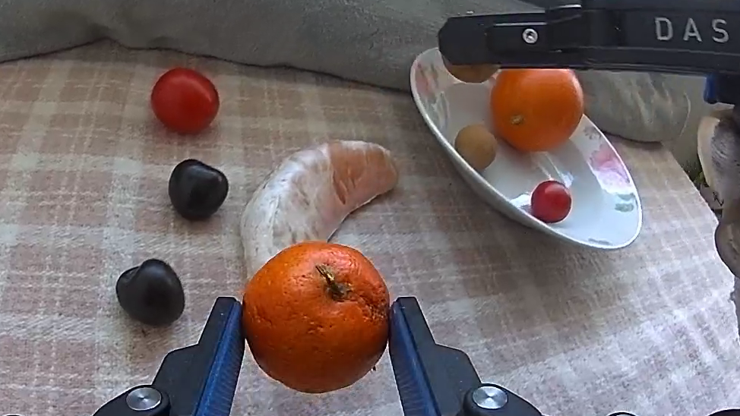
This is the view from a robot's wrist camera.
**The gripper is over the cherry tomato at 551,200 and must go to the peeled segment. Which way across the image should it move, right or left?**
left

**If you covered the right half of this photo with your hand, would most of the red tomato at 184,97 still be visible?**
yes

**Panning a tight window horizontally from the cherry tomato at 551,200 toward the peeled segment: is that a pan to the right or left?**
left

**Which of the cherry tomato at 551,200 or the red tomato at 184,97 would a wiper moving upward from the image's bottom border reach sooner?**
the cherry tomato

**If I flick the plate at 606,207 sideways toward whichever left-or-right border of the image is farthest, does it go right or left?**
left

